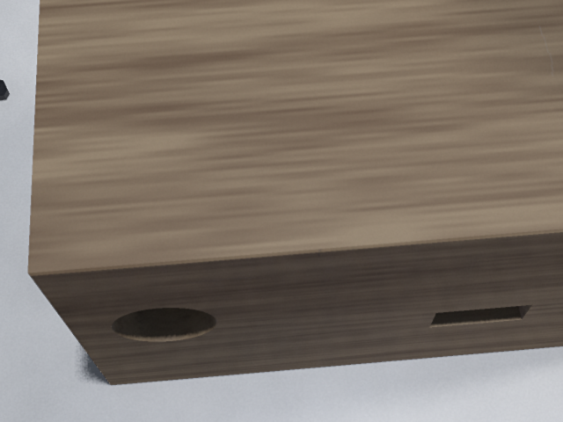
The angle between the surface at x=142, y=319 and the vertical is 56 degrees.
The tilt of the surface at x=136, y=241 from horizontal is 0 degrees.
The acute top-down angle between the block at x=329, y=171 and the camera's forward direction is 86 degrees.
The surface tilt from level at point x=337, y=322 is 90 degrees.
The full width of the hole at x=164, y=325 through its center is 26mm.
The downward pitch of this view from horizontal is 64 degrees.
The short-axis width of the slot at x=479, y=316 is 12mm.
